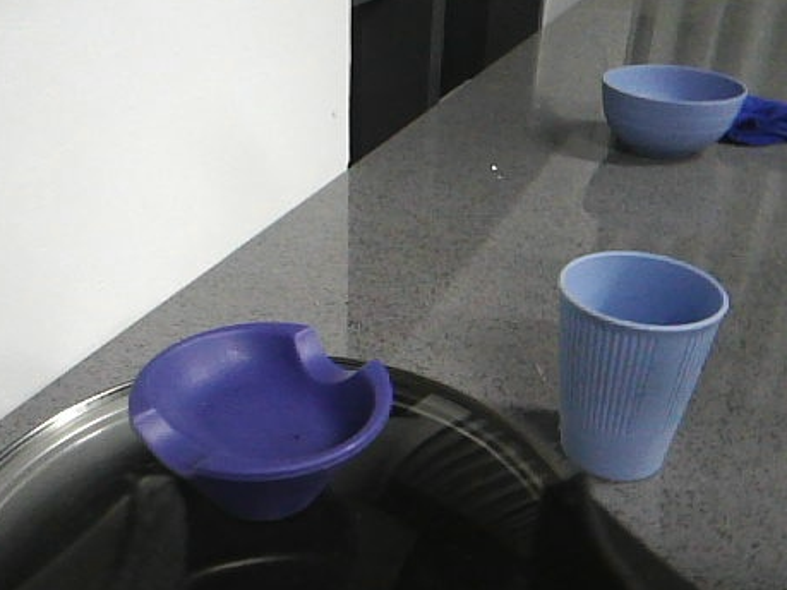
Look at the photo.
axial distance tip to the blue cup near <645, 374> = 27.4 centimetres.
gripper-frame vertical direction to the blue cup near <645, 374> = Down.
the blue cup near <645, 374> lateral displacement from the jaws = Right: 14.2 centimetres.
